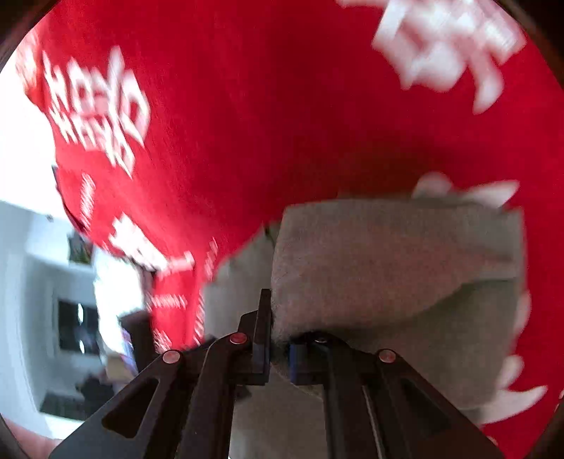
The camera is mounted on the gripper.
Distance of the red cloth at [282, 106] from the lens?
16.7 centimetres

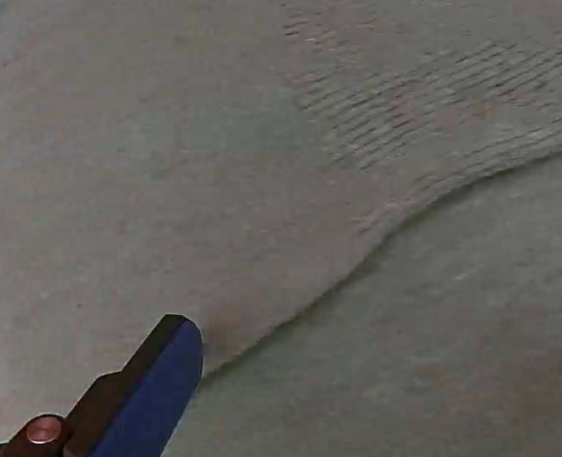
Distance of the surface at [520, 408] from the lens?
12.6 centimetres

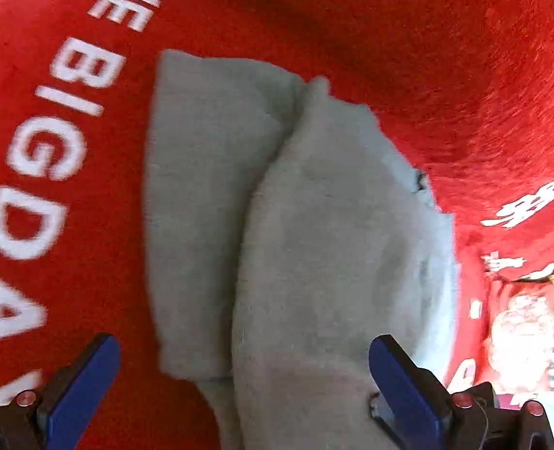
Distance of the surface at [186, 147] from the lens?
13.8 centimetres

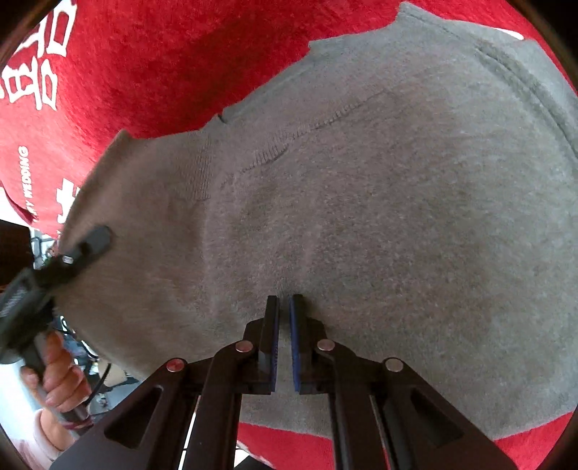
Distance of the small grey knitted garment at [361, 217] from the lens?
12.6 centimetres

